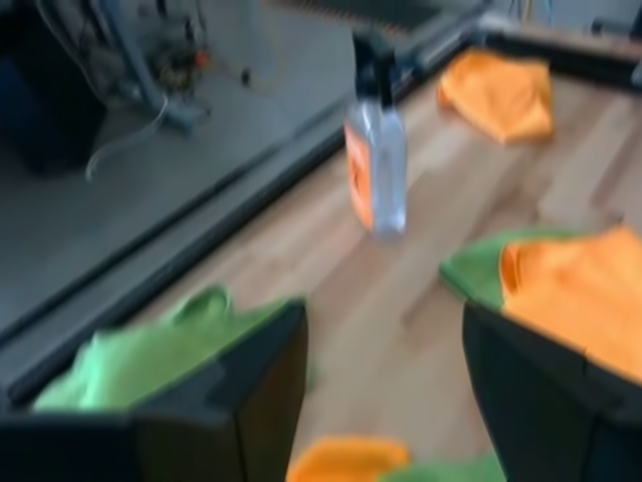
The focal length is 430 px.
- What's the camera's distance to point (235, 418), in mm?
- approximately 59 mm
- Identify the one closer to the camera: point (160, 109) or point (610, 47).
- point (610, 47)
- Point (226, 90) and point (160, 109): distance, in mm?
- approximately 405 mm
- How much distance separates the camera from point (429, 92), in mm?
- approximately 713 mm
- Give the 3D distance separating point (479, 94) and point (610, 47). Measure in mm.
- approximately 316 mm
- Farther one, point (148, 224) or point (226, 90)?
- point (226, 90)
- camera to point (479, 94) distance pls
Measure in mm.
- approximately 635 mm
